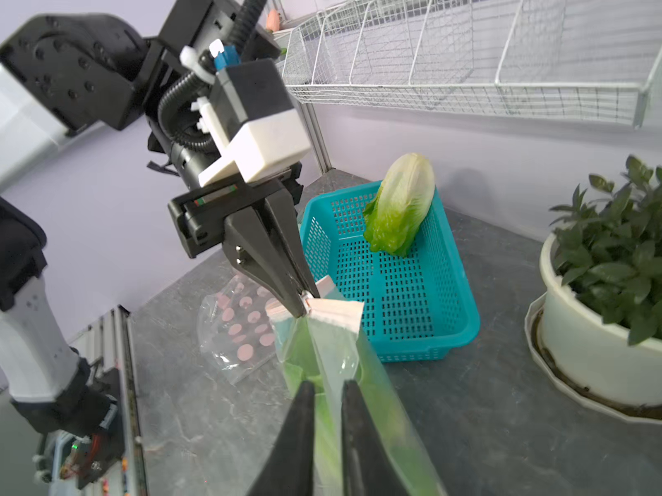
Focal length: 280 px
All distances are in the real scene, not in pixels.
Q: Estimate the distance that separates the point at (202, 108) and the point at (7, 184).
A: 7 inches.
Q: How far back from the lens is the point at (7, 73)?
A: 6 inches.
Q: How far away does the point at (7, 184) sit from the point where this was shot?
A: 8 inches.
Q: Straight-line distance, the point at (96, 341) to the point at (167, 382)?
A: 12 inches.
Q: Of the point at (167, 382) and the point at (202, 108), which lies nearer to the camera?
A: The point at (202, 108).
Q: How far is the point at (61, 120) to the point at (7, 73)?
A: 1 inch.
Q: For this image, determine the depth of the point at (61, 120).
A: 7 inches.
